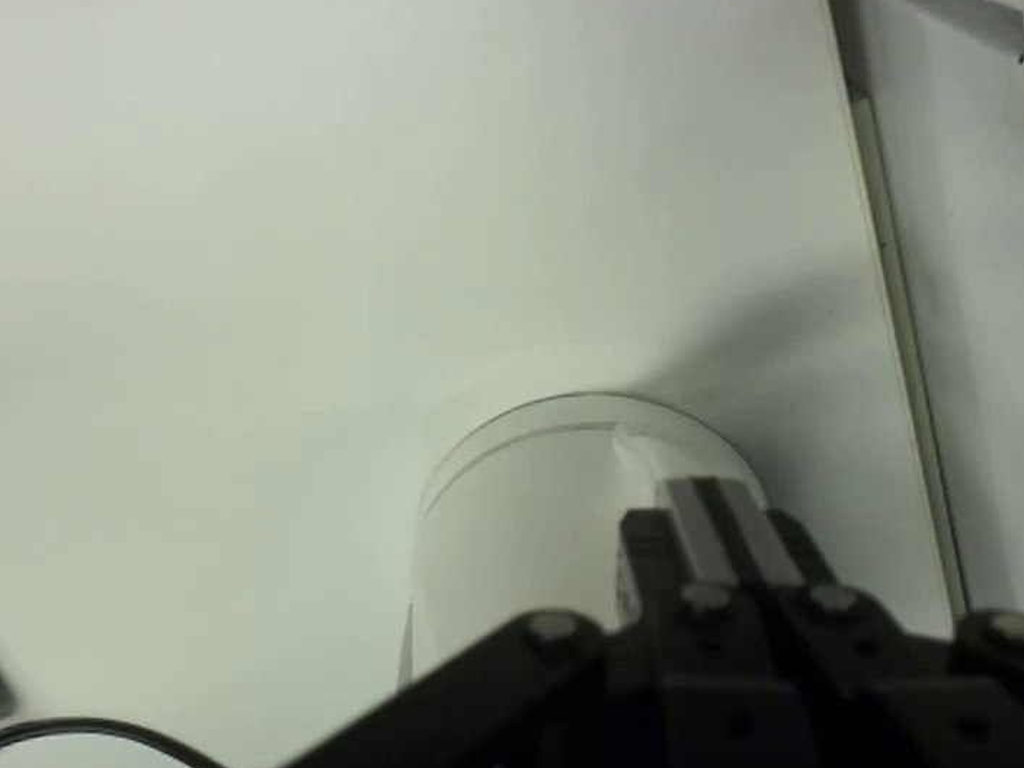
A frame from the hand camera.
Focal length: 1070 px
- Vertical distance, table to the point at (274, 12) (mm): 0
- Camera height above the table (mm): 398
